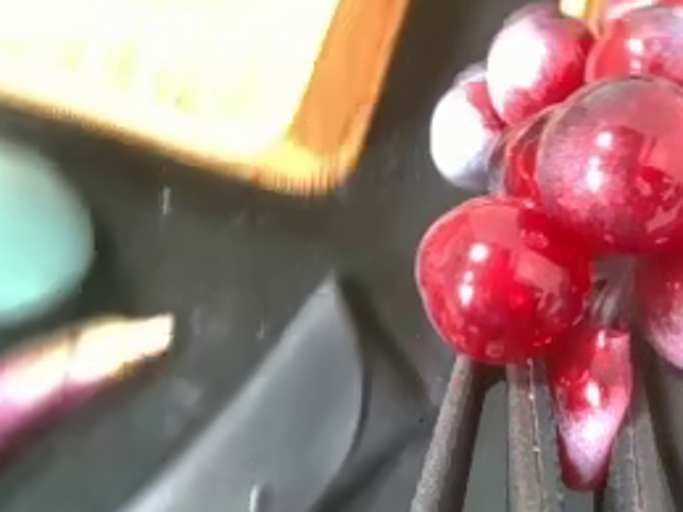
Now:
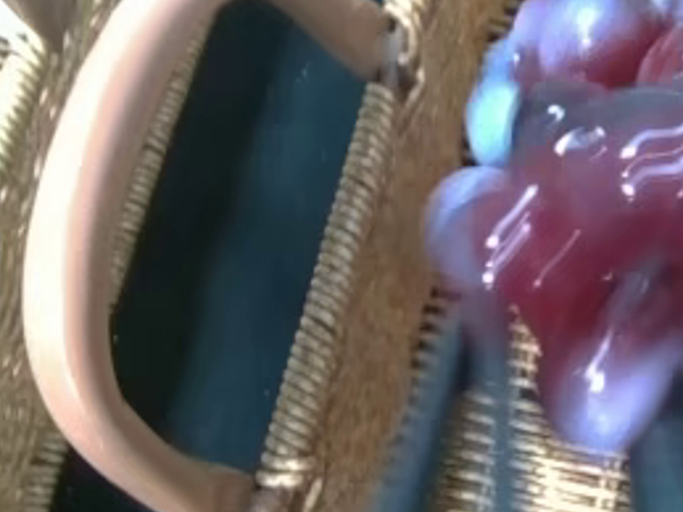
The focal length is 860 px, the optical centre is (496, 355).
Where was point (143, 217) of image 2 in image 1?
out of view
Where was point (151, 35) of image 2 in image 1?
out of view
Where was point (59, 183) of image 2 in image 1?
out of view
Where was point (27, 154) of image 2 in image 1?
out of view
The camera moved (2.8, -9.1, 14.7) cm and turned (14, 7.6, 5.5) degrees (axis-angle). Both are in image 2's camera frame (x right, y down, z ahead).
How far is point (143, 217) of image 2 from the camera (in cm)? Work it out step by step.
Same point in image 1: out of view, so can't triangulate
Estimated depth ≈ 26.8 cm
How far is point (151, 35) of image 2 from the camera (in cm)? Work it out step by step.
Same point in image 1: out of view, so can't triangulate
Estimated depth ≈ 13.5 cm
